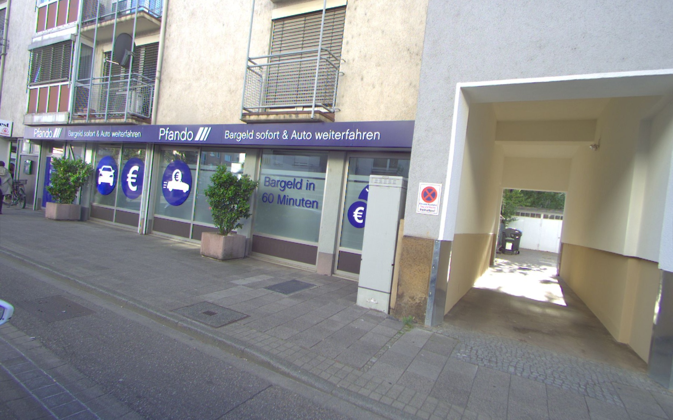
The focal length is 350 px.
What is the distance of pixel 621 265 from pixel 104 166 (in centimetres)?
1324

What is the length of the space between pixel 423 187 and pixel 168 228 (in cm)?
750

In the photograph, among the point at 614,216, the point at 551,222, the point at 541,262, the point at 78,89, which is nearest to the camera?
the point at 614,216

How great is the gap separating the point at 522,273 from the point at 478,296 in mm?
6236

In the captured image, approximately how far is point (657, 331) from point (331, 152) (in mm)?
5413

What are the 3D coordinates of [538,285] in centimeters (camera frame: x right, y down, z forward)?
(562, 178, 970)

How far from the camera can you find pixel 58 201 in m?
10.7

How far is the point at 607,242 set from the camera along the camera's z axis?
6000mm

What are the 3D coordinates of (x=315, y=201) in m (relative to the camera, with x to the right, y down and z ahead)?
(-0.47, -0.36, 7.19)

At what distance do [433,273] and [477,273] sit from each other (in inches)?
188

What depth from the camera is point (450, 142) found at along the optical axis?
4526mm

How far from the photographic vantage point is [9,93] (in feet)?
46.6

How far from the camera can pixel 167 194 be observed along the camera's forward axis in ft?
31.1

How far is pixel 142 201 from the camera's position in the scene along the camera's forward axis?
9672 mm

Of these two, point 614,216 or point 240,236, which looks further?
point 240,236

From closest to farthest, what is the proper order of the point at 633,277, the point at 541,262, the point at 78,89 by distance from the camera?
the point at 633,277 < the point at 78,89 < the point at 541,262

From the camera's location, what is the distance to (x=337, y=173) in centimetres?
690

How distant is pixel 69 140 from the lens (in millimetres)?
10918

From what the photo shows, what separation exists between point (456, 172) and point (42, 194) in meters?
14.9

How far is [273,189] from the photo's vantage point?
8124mm

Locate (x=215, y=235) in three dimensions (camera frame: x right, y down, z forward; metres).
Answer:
(-2.68, 0.33, 7.52)

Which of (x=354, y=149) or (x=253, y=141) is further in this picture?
(x=253, y=141)

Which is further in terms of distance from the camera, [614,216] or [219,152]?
[219,152]
